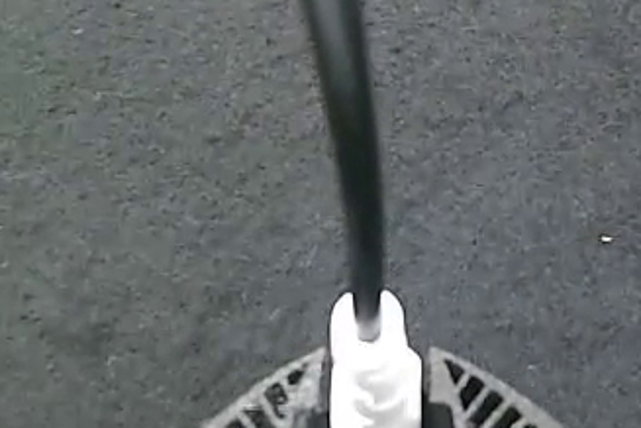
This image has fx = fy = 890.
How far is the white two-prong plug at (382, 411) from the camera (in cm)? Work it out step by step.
Real size ≈ 1.3 cm
Edges: (330, 414), (422, 409)
Size in pixels = √((422 − 330)² + (414 − 409)²) = 92 px
Distance = focal length × real size ÷ size in pixels = 890 × 1.3 ÷ 92 = 12.6 cm
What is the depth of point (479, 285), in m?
0.18
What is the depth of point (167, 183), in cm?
18.9
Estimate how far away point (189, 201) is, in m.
0.19
